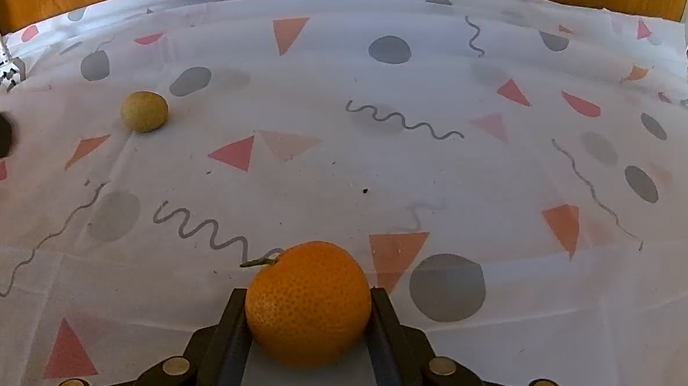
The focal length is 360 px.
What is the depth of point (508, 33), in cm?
20.9
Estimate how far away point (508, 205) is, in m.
0.15
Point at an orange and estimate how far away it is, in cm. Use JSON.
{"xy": [307, 305], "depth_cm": 9.2}
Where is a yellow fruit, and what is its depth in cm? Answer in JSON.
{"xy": [142, 108], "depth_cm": 18.6}
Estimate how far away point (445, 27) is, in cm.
21.7
